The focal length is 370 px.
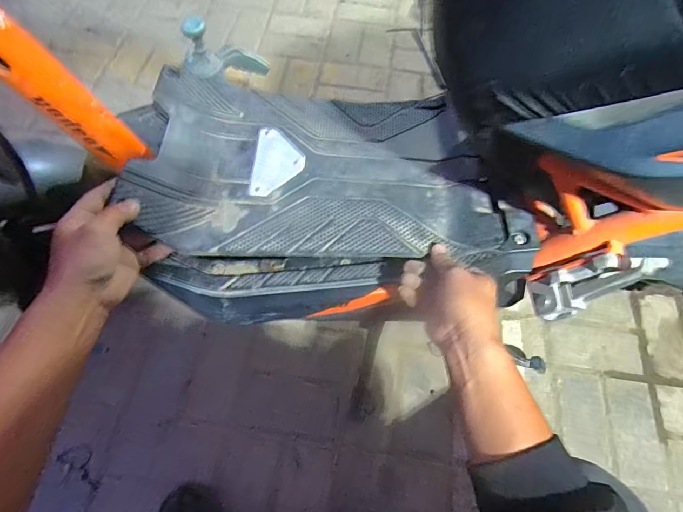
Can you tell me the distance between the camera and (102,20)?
104.6 centimetres

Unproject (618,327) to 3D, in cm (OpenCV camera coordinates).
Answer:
(57.6, 14.9, 76.6)

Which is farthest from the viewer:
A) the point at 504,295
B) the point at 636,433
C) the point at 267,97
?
the point at 636,433

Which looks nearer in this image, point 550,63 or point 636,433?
point 550,63

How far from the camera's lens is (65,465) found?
1.937ft

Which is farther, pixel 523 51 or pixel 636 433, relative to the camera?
pixel 636 433

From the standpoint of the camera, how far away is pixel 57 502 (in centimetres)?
56.8

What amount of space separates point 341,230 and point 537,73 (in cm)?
24.0

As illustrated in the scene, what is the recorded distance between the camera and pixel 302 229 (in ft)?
1.369

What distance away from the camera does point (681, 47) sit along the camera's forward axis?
190 mm

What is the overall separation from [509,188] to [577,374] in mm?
489

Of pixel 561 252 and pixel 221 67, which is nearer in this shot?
pixel 561 252

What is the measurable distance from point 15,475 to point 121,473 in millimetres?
423

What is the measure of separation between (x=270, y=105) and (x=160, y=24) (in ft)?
2.896

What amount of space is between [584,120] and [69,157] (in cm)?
64.5

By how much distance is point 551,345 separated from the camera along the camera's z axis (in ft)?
2.426

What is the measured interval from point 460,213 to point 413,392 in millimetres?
397

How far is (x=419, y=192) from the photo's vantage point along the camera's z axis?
45.4 cm

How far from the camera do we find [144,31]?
42.11 inches

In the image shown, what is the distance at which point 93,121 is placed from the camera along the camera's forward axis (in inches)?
15.45

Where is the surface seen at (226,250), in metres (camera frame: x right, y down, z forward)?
(-0.124, -0.006, 0.399)

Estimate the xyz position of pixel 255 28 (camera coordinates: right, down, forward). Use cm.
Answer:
(-25.0, -65.9, 107.1)

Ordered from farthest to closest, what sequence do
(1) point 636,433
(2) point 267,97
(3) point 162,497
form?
(1) point 636,433, (3) point 162,497, (2) point 267,97
